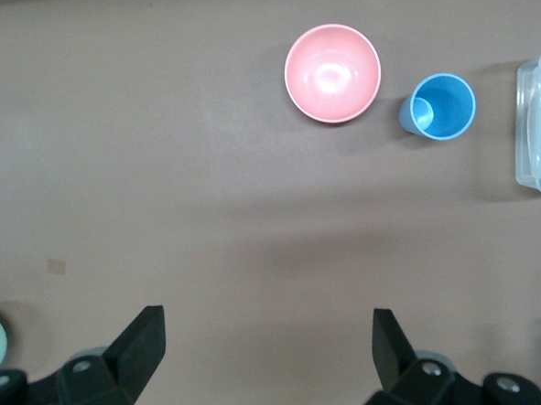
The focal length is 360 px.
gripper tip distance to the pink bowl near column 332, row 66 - 44.4 cm
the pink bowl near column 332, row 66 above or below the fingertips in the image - above
